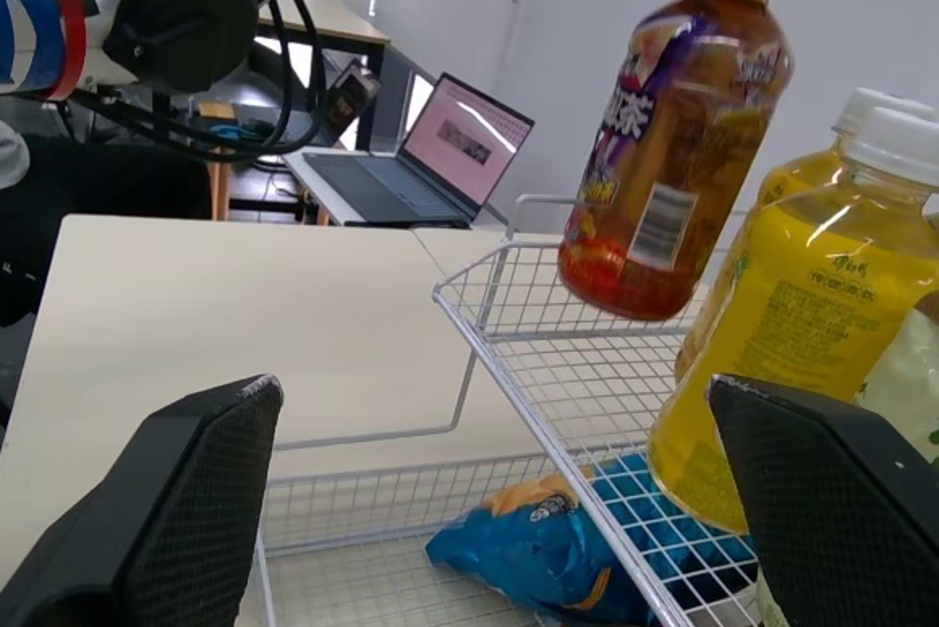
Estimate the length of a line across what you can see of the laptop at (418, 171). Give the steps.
True size ≈ 36.3 cm
Edge pixels: (354, 208), (520, 113)
Apparent size = √((520 - 354)² + (208 - 113)²) = 191 px
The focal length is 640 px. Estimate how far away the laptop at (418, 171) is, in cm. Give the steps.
Depth = focal length × true size / apparent size = 640 × 36.3 / 191 = 121.6 cm
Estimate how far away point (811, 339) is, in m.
0.192
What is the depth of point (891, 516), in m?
0.064
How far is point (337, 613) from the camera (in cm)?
33.1
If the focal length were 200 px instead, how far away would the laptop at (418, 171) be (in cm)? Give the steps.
Depth = focal length × true size / apparent size = 200 × 36.3 / 191 = 38.0 cm
